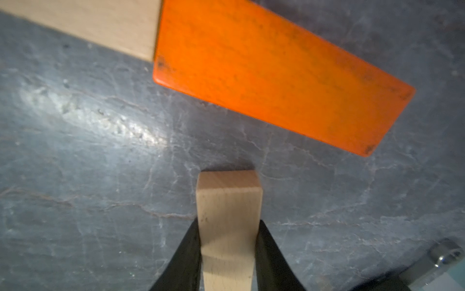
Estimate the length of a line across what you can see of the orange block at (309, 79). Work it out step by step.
Physical span ≈ 9.1 cm
Edges: (158, 26), (401, 112)
Apparent span = √((401 - 158)² + (112 - 26)²) = 258 px
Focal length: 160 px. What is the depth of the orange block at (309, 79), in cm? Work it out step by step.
Depth = focal length · physical span / apparent span = 160 · 9.1 / 258 = 5.6 cm
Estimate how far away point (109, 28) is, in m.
0.045
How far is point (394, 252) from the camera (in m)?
0.127
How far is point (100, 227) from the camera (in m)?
0.092
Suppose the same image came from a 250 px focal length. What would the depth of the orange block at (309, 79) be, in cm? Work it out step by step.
Depth = focal length · physical span / apparent span = 250 · 9.1 / 258 = 8.8 cm
